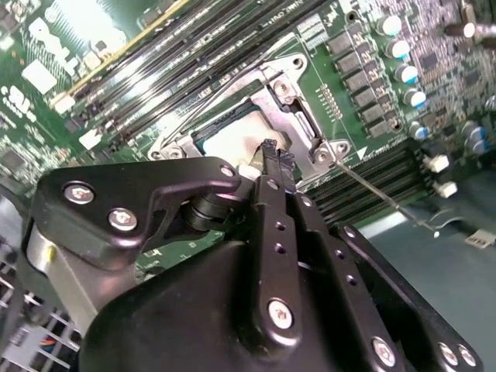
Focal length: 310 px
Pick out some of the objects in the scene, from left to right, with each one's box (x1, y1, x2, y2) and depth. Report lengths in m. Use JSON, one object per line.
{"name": "green motherboard", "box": [0, 0, 496, 200], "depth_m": 0.155}
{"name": "metal wire grid", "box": [0, 255, 81, 372], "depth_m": 0.232}
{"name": "black memory slot", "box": [74, 1, 206, 101], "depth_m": 0.148}
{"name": "black memory slot", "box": [99, 0, 251, 107], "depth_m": 0.152}
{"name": "black memory slot", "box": [112, 0, 328, 148], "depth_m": 0.150}
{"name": "black memory slot", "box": [112, 2, 277, 122], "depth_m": 0.154}
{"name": "black memory slot", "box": [308, 140, 432, 226], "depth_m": 0.186}
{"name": "silver cylindrical capacitor", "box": [376, 16, 402, 36], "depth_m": 0.140}
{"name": "silver cylindrical capacitor", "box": [384, 40, 411, 59], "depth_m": 0.146}
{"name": "silver cylindrical capacitor", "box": [394, 64, 418, 84], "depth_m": 0.151}
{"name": "silver cylindrical capacitor", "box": [403, 88, 427, 108], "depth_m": 0.158}
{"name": "silver cylindrical capacitor", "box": [409, 121, 429, 141], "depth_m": 0.168}

